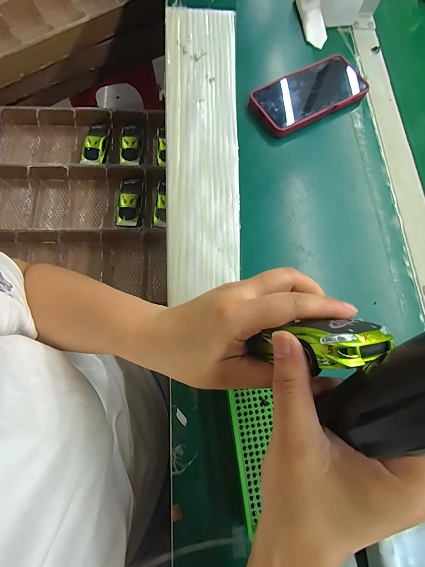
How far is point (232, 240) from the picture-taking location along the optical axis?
34.2 centimetres

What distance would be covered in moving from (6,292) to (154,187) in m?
0.418

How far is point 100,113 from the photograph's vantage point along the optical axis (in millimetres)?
645

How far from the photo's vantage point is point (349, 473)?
0.128 metres

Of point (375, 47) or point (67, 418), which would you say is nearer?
point (67, 418)

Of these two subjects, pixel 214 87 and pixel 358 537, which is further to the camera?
pixel 214 87

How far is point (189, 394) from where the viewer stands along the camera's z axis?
29.4 centimetres

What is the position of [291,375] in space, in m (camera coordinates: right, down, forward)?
(0.041, 0.048, 0.144)

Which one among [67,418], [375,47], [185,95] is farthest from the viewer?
[375,47]

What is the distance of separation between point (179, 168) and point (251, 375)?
0.290 metres

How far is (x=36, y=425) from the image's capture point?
209mm

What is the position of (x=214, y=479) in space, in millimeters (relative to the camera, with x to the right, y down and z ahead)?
(2, 192, 271)

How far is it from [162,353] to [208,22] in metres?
0.527

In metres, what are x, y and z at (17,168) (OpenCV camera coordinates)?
(-0.411, -0.242, 0.583)

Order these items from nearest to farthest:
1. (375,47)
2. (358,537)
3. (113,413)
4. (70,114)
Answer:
1. (358,537)
2. (113,413)
3. (375,47)
4. (70,114)

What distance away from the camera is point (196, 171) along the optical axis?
1.204ft

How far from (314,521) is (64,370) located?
22.7 cm

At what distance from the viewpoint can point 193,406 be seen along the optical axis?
0.954 feet

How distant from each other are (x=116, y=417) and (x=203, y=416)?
0.116 meters

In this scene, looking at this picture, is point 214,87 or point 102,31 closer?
point 214,87

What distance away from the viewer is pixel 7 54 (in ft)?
1.977

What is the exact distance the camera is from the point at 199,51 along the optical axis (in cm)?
42.2

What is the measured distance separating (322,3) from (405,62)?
16.1cm
